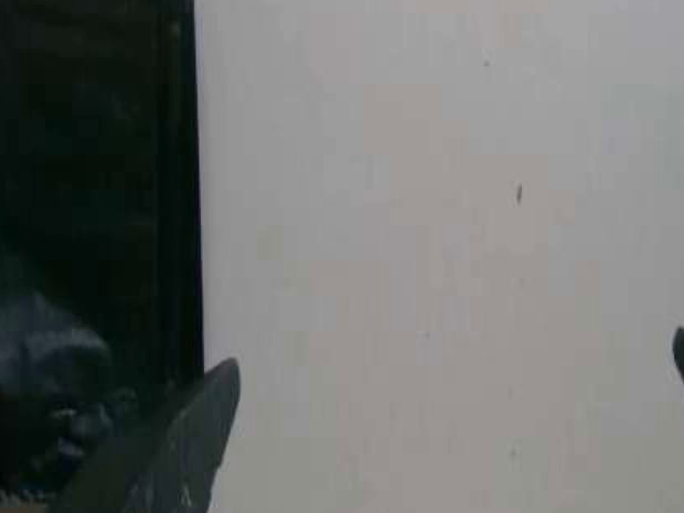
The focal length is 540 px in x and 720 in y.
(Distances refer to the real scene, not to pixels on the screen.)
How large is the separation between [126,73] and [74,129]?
4.4cm

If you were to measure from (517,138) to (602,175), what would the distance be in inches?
3.61

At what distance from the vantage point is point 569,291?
48.5cm

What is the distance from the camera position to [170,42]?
0.398 meters

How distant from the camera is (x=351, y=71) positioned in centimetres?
45.4

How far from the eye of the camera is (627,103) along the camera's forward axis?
484 millimetres

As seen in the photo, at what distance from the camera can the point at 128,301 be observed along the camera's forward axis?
1.306 feet

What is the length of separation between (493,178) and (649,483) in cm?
29.2

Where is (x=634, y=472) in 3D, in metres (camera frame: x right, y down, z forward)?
(0.299, 0.165, 0.501)

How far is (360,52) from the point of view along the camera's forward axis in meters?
0.454

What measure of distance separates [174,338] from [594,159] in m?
0.382

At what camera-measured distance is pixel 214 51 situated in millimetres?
441

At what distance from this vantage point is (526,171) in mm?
476

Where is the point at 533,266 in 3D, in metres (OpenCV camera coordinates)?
(0.178, 0.006, 0.480)

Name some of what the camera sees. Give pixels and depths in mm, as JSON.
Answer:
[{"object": "flat black pack", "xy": [31, 206], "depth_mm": 387}]
